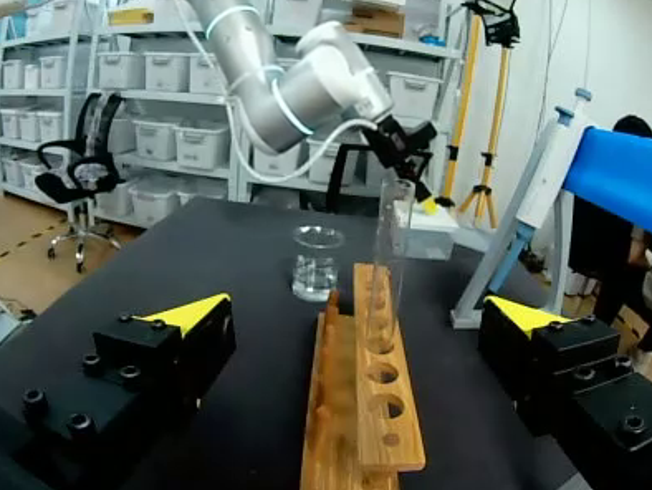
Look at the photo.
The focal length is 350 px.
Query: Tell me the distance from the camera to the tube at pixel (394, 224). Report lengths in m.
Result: 0.21 m
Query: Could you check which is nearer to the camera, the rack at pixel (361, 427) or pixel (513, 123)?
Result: The rack at pixel (361, 427)
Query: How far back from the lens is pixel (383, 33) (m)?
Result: 1.64 m
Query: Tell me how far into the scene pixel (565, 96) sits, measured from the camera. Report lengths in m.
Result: 2.04 m
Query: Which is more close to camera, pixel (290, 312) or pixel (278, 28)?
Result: Pixel (290, 312)
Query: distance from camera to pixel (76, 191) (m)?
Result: 1.48 m
